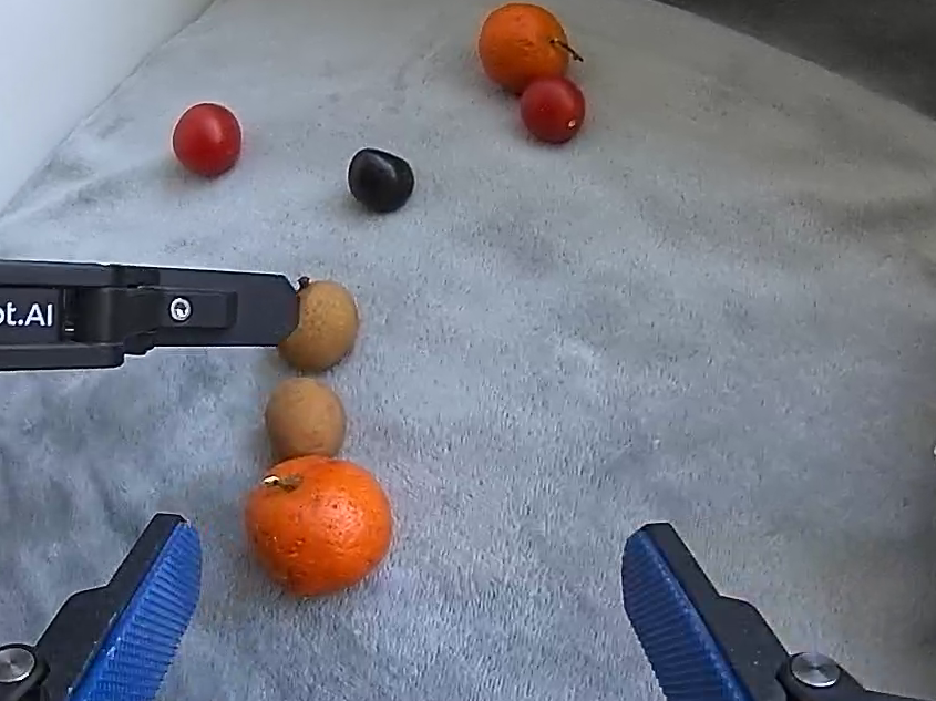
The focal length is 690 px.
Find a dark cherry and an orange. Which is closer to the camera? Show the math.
Dark cherry: at (380, 178), depth ≈ 23.9 cm
Orange: at (319, 513), depth ≈ 17.0 cm
Comparison: 17.0 < 23.9
Closer to the camera: orange
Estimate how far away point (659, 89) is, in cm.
23.9
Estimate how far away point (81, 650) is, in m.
0.075
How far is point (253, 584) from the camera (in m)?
0.195
